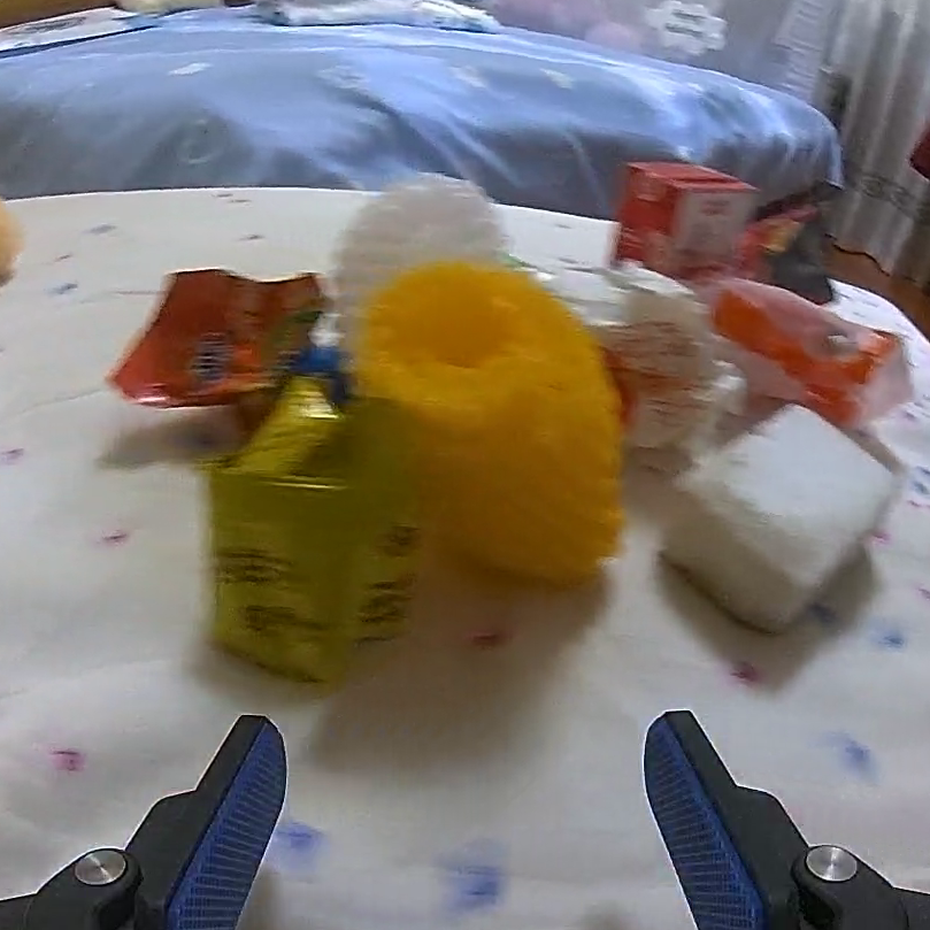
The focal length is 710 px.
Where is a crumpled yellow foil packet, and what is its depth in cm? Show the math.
Pixel: (300, 552)
Endpoints: (206, 519), (419, 513)
Span in the image = sqrt((419 - 206)^2 + (519 - 513)^2) = 213 px
Actual span: about 4.8 cm
Distance = focal length * actual span / span in the image = 710 * 4.8 / 213 = 16.0 cm
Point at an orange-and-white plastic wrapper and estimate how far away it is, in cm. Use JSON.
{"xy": [812, 351], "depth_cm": 27.0}
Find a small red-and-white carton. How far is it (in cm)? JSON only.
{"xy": [685, 218], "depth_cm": 28.7}
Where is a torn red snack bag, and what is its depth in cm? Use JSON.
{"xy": [214, 339], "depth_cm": 23.6}
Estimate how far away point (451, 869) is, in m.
0.143
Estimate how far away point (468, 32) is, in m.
1.480
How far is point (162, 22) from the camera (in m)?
1.503
